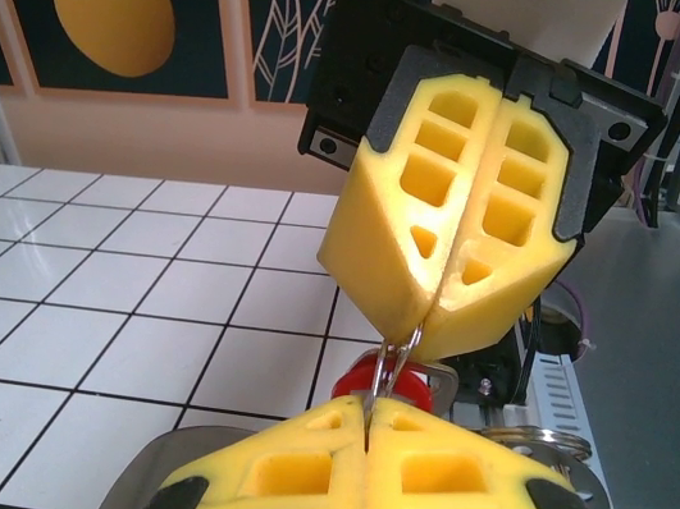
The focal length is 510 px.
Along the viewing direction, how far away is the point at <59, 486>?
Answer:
36.7 centimetres
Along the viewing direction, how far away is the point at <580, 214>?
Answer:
10.8 centimetres
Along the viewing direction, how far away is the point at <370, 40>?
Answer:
14.2 centimetres
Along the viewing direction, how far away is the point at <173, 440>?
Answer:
39.1 centimetres
